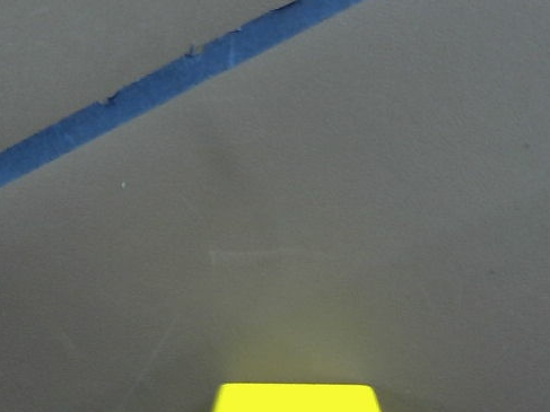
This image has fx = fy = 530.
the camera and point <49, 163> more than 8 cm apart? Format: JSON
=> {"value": true}
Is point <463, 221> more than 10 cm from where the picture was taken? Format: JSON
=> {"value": true}
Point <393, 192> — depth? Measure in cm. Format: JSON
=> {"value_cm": 16.3}
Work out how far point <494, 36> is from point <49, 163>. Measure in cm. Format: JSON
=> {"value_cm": 14.2}
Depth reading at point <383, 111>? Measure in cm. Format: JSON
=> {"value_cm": 16.1}
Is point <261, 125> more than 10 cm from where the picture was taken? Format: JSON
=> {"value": true}
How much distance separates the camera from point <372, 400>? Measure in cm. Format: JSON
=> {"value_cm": 16.1}
